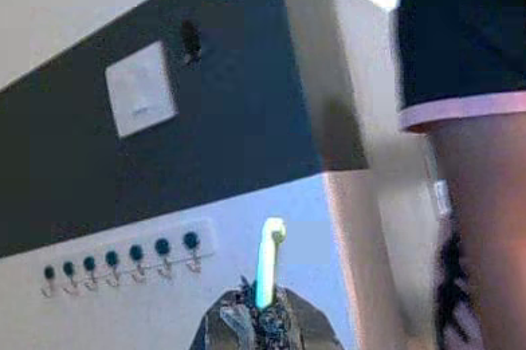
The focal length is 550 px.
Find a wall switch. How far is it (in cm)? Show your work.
Location: (141, 87)
Edges: (132, 54), (148, 127)
Size in the image = sqrt((148 - 132)^2 + (127 - 54)^2) = 75 px
Actual size: about 7.9 cm
Depth = focal length * actual size / size in the image = 550 * 7.9 / 75 = 57.9 cm
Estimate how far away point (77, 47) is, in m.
0.618
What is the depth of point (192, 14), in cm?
52.1
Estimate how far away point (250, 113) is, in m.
0.493
